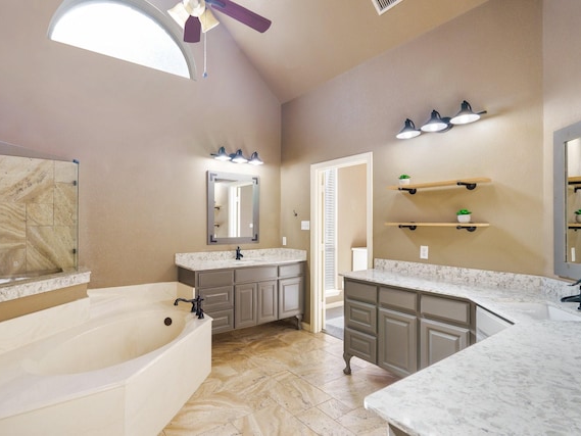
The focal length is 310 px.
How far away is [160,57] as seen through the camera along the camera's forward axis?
12.0 ft

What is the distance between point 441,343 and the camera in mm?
2270

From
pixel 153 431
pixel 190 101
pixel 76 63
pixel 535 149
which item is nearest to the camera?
pixel 153 431

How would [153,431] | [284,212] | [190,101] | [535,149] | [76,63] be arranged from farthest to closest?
1. [284,212]
2. [190,101]
3. [76,63]
4. [535,149]
5. [153,431]

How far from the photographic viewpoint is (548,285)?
219 centimetres

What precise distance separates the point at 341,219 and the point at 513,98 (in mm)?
3174

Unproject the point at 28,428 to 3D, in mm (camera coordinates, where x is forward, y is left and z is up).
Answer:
(1465, 1280, -1025)

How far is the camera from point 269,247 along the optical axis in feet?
14.8

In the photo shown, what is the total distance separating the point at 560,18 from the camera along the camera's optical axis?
6.95ft

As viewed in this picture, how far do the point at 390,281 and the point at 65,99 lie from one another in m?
3.56

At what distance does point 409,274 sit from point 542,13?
89.4 inches

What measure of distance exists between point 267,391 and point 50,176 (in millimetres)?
2751

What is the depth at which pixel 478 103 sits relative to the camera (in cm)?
261

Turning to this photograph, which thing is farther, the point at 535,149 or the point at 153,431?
the point at 535,149

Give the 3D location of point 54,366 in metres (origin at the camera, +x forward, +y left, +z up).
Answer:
(2.22, 1.74, -1.09)

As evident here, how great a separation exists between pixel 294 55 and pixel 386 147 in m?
1.72

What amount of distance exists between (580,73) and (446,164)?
1.04 m

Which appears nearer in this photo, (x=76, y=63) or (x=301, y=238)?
(x=76, y=63)

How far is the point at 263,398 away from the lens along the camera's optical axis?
98.9 inches

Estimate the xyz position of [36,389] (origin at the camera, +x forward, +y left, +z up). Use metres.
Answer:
(1.63, 1.38, -0.93)

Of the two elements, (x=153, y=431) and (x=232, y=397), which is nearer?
(x=153, y=431)

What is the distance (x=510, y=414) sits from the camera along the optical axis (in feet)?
2.46

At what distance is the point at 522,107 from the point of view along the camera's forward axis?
2368 millimetres
